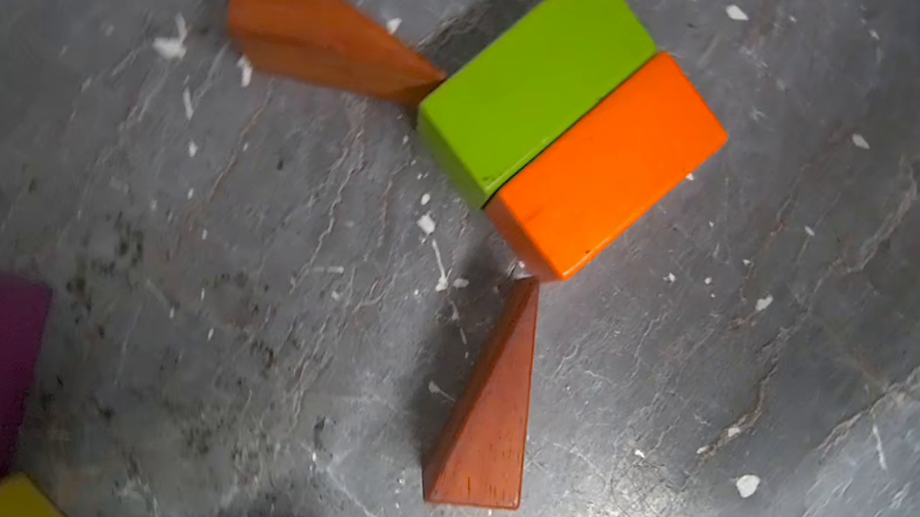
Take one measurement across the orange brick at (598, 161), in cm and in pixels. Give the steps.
Real size ≈ 2.9 cm
Opposite edges: (570, 129), (644, 213)
Size in pixels = √((644 - 570)² + (213 - 129)²) = 112 px
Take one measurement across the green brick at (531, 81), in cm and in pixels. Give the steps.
Real size ≈ 2.8 cm
Opposite edges: (497, 40), (569, 127)
Size in pixels = √((569 - 497)² + (127 - 40)²) = 113 px
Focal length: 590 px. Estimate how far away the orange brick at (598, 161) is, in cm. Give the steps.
Distance from the camera = focal length × real size / size in pixels = 590 × 2.9 / 112 = 15.3 cm
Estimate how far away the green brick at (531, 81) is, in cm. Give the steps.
Distance from the camera = focal length × real size / size in pixels = 590 × 2.8 / 113 = 14.6 cm
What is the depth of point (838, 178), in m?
0.189
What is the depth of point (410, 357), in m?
0.183
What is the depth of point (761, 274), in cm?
18.8
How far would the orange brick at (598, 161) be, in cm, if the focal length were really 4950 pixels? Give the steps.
Distance from the camera = focal length × real size / size in pixels = 4950 × 2.9 / 112 = 128.2 cm
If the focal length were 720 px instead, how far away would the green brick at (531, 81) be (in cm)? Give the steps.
Distance from the camera = focal length × real size / size in pixels = 720 × 2.8 / 113 = 17.8 cm
